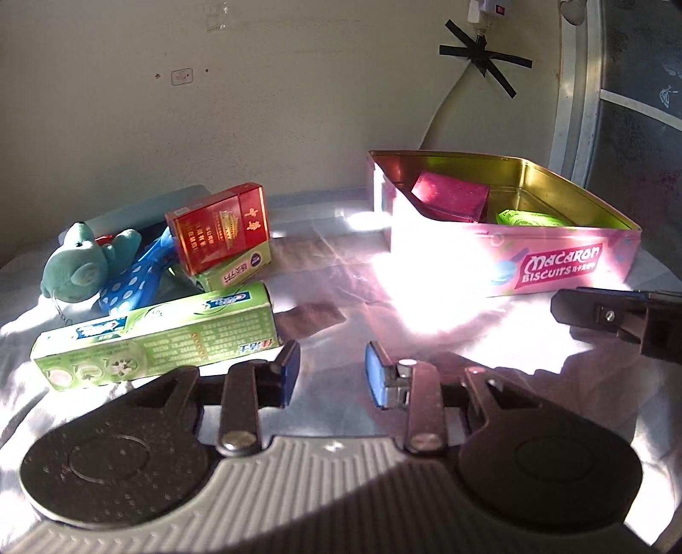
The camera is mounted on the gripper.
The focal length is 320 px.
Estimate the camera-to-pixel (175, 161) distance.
42.8 cm.
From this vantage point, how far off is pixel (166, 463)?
4.9 cm.
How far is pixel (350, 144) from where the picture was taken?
48.3 cm.
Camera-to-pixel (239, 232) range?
27.0 cm.
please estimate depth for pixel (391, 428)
16.5 cm.
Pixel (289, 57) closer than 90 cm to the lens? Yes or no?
Yes.
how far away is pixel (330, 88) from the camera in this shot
42.4 cm.
